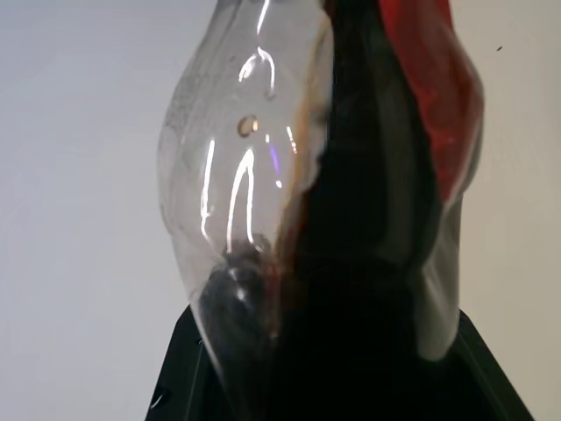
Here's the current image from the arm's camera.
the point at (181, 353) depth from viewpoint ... 67 mm
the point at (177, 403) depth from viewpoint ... 61 mm
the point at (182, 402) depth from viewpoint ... 61 mm
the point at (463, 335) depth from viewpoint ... 75 mm
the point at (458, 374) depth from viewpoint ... 68 mm
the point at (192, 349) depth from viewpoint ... 67 mm
